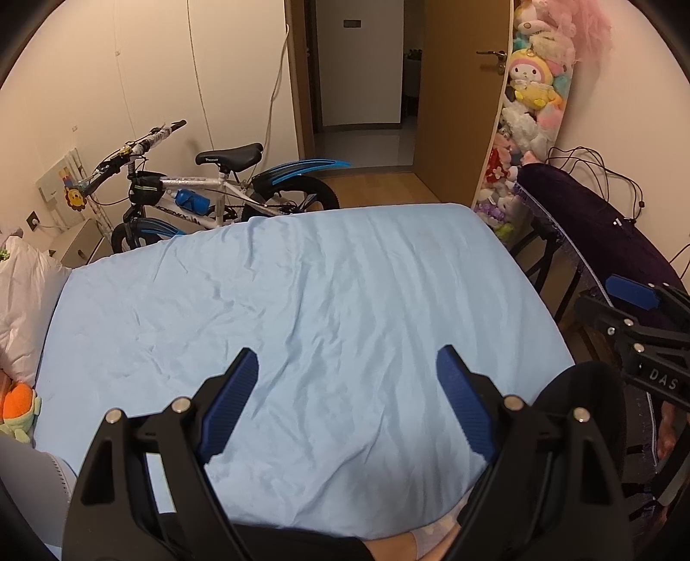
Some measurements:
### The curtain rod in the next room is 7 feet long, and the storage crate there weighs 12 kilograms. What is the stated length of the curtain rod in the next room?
7 feet

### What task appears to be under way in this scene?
Possibly making or smoothing the bed

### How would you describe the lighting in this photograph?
Moderate, fairly even indoor lighting

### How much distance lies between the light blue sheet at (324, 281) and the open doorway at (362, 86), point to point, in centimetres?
Roughly 267.4 cm in a straight line.

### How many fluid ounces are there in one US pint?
16 fluid ounces

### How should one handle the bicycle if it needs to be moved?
Hold the handlebars and roll it carefully

